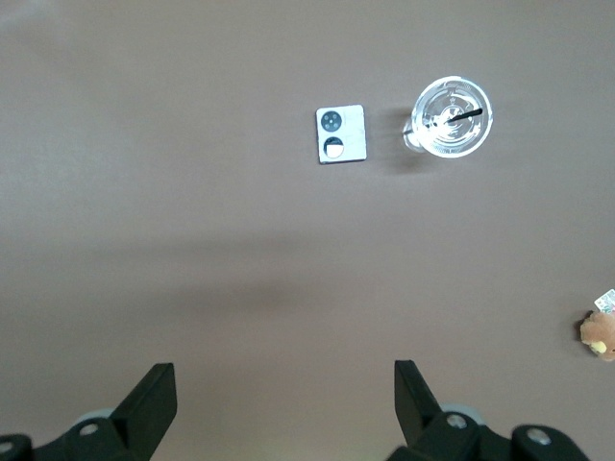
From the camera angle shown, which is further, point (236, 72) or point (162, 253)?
point (162, 253)

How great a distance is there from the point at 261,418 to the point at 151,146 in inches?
20.17

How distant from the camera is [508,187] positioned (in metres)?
0.596

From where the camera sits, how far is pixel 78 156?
0.619m

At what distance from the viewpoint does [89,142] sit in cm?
61.5

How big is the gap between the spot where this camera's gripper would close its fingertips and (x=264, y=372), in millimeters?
531

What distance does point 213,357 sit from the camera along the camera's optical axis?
657mm

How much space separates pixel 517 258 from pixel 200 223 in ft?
1.741

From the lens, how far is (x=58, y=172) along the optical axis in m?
0.623

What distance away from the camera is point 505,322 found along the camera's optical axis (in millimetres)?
625

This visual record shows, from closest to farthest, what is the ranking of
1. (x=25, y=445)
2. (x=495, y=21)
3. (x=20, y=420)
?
(x=25, y=445) < (x=495, y=21) < (x=20, y=420)

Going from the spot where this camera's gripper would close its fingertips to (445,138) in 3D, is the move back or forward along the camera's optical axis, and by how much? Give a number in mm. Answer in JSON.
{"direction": "forward", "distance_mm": 300}

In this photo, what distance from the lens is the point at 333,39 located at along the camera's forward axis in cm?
57.8

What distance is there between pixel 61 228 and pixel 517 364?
0.821 metres

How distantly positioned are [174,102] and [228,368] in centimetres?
46.3

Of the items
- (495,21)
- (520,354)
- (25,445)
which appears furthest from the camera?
(520,354)

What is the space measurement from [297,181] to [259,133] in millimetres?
98

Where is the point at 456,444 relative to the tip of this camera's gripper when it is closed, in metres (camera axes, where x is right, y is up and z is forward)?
(0.049, 0.005, -0.069)

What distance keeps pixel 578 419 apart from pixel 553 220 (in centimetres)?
35.5

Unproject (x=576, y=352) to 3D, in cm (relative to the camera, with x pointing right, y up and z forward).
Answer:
(45.3, -20.6, 62.7)

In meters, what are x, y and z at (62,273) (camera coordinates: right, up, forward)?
(-0.433, -0.072, 0.647)

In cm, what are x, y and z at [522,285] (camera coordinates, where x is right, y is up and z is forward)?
(35.4, -9.0, 61.6)

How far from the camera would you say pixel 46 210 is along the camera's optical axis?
2.076 ft

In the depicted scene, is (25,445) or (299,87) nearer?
(25,445)

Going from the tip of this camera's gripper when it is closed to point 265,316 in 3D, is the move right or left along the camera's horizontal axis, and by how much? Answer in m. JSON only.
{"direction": "left", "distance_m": 0.065}

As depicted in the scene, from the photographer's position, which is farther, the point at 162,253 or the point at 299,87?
the point at 162,253

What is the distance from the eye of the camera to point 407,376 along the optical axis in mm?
132
